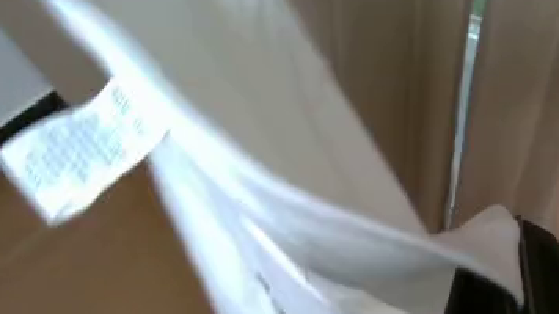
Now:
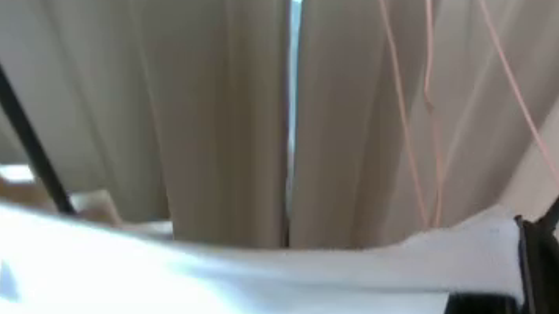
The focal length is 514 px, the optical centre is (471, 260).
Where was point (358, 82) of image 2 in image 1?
[523, 109]
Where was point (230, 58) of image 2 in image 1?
[410, 90]
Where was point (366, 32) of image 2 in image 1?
[535, 63]
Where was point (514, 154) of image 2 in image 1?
out of view
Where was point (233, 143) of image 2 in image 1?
[405, 165]
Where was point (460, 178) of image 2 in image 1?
out of view
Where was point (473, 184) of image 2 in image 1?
out of view
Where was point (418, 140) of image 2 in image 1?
out of view
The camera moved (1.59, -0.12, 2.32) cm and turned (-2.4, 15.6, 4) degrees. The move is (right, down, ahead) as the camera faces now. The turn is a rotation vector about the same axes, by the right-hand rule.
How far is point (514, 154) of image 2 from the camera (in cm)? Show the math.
Match in image 1: out of view, so can't triangulate
Estimated depth ~ 85.0 cm
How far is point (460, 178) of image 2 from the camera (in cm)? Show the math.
Match in image 1: out of view, so can't triangulate
Estimated depth ~ 97.5 cm
